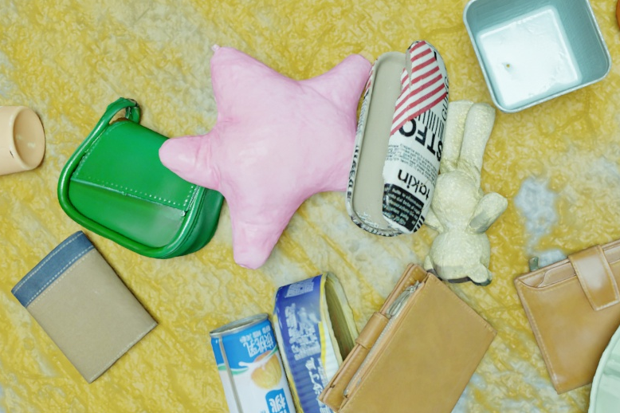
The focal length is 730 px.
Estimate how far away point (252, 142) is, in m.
0.58
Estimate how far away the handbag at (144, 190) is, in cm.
64.6
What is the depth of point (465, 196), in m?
0.58
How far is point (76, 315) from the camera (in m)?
0.65
